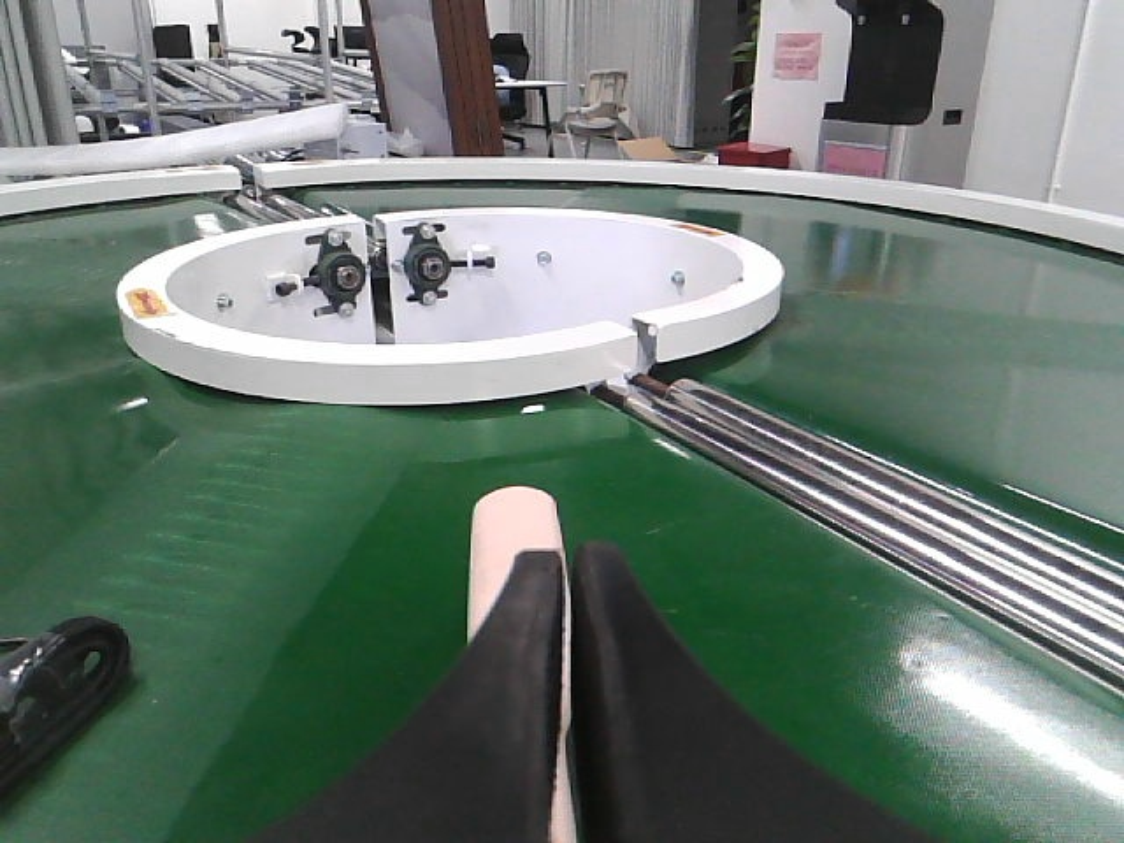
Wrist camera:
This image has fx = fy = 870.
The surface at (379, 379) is 1.0 inches above the work surface.
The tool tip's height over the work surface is 7.0 inches.
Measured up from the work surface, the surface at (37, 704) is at 0.7 inches.
